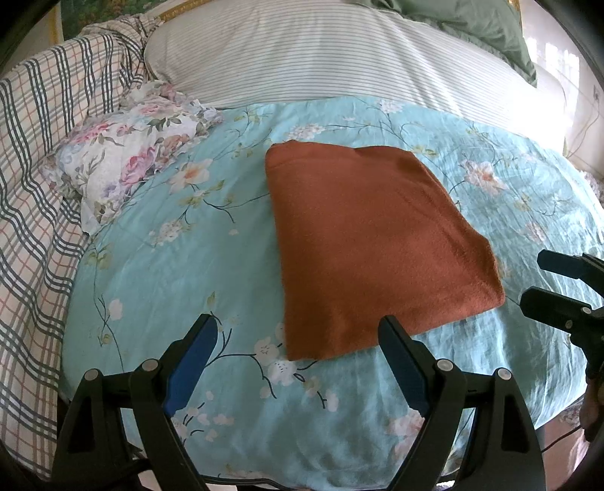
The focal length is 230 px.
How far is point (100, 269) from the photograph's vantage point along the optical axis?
0.277 metres

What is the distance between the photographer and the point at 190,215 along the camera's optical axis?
1.070ft

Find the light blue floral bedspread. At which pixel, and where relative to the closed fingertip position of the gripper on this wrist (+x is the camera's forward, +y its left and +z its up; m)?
(169, 264), offset (0.143, 0.166, 0.022)

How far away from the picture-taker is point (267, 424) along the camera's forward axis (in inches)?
6.09

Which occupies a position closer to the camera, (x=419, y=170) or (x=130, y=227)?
(x=419, y=170)

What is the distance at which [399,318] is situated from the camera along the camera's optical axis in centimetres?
17.8

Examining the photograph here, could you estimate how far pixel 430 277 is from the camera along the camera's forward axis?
0.649 feet

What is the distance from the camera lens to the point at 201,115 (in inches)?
19.86

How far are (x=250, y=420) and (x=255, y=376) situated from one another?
41 mm

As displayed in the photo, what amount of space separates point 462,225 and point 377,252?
123 mm

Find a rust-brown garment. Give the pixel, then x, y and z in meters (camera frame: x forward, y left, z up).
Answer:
[373,242], at (0.221, -0.075, 0.012)

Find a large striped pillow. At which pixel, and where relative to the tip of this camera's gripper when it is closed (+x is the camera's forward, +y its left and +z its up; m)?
[339, 56], offset (0.267, -0.100, 0.501)

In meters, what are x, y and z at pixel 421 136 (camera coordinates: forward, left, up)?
(0.404, -0.267, 0.254)

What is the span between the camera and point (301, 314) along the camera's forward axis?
0.193 m

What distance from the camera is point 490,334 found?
0.175m

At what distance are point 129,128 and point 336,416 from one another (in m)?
0.604

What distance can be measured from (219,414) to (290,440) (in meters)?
0.065

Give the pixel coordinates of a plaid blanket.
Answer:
(42, 159)

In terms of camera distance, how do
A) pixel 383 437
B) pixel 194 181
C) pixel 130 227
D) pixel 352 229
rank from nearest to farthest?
pixel 383 437, pixel 352 229, pixel 130 227, pixel 194 181

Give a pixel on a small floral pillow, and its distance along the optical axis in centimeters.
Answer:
[127, 151], 35.8 centimeters

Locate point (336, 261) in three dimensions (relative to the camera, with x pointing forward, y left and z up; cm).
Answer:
(20.9, -3.5, -0.6)

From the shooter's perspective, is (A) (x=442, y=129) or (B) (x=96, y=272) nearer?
(B) (x=96, y=272)
